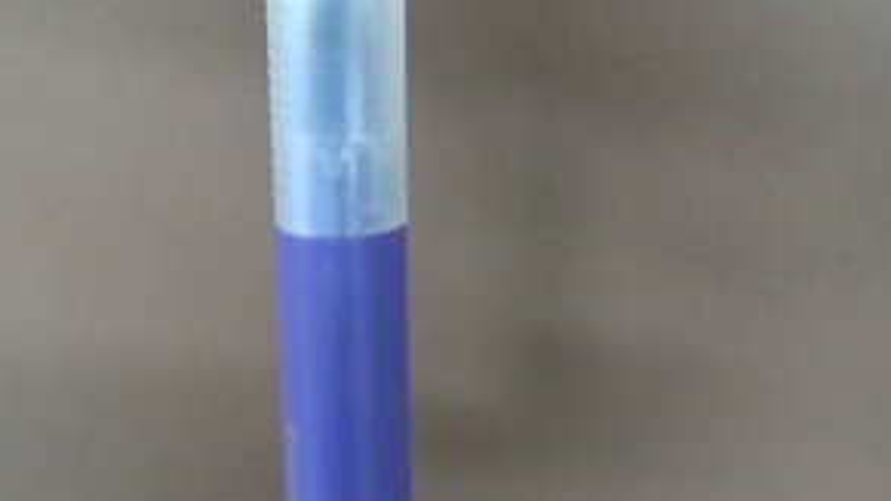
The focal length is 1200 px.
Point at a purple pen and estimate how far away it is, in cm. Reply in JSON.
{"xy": [336, 10], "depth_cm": 13.1}
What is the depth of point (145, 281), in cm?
25.7
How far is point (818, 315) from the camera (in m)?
0.238
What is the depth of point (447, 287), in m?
0.247
